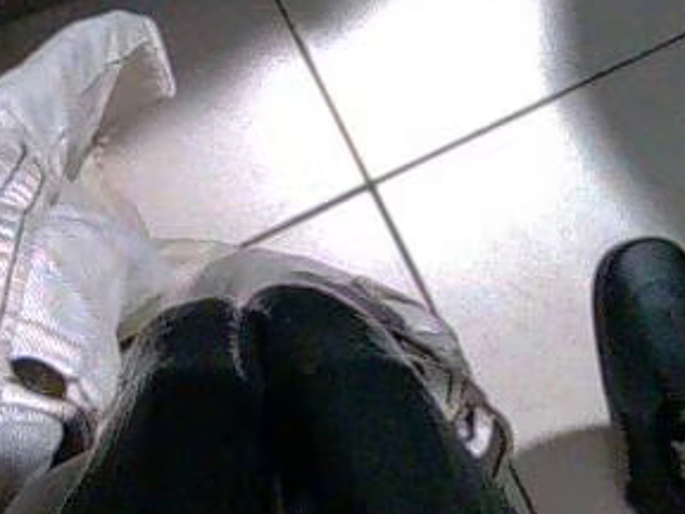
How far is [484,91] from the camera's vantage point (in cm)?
66.4

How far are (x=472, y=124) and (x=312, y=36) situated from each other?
12.2 centimetres

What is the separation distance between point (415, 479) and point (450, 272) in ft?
1.954

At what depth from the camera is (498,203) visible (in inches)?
26.12

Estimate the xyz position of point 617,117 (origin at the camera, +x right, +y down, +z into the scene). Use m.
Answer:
(0.181, -0.094, 0.678)

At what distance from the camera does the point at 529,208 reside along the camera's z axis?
667 mm

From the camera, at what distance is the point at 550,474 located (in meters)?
0.660

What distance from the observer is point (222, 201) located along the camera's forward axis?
2.087ft

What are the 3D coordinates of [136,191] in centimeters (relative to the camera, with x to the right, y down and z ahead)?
(-13.7, -4.4, 62.6)

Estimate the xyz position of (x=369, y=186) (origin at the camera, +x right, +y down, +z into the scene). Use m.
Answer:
(0.016, -0.047, 0.652)

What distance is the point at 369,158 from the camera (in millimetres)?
651

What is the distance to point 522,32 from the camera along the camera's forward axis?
668 millimetres

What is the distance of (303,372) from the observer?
0.076m

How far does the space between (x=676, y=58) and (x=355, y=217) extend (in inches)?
9.54

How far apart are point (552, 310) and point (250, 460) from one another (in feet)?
2.022

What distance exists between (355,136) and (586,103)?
0.157 m

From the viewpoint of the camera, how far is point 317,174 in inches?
25.44
